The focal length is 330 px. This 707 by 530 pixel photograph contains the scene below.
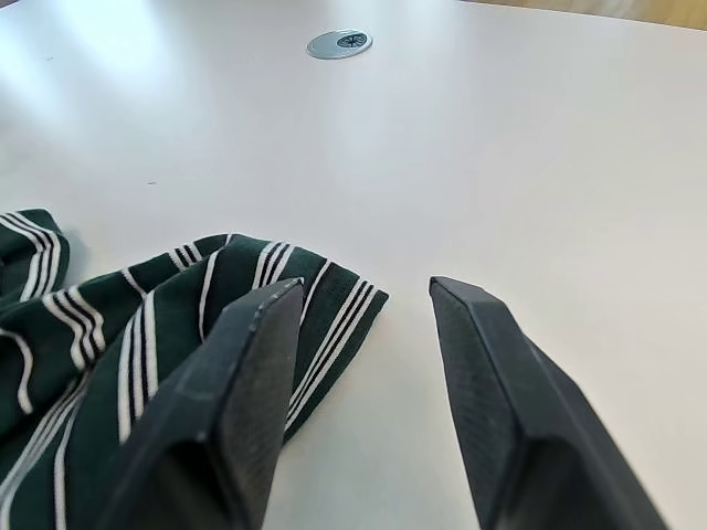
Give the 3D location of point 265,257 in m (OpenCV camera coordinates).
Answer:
(-0.041, -0.009, 0.147)

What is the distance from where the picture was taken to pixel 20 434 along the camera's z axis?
12.7 centimetres

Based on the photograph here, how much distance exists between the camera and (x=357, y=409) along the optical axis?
0.120 meters

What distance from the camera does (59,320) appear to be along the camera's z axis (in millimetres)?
143

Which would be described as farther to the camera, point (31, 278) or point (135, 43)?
point (135, 43)

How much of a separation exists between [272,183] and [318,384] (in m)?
0.129

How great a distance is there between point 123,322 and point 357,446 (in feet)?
0.374

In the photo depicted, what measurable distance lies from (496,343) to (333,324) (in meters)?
0.080

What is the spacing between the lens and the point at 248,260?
147 millimetres

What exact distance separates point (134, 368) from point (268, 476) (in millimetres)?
86

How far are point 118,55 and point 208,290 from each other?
1.250 ft

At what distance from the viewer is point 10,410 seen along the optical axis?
126 mm

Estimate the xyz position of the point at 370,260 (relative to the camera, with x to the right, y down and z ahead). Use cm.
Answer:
(0.6, -0.9, 16.0)

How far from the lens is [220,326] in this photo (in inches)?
2.73

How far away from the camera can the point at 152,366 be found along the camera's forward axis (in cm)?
12.6

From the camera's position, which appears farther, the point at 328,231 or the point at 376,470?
the point at 328,231

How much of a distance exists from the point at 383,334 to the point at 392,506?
5.8 centimetres

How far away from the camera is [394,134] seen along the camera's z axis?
21.9 centimetres

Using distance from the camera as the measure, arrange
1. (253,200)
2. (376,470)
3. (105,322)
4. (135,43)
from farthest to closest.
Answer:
1. (135,43)
2. (253,200)
3. (105,322)
4. (376,470)

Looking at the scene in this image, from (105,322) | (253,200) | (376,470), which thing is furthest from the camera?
(253,200)

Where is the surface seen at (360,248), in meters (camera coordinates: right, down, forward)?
(0.001, -0.015, 0.165)

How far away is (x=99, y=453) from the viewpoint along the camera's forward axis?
0.112 m

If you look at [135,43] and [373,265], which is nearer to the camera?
[373,265]
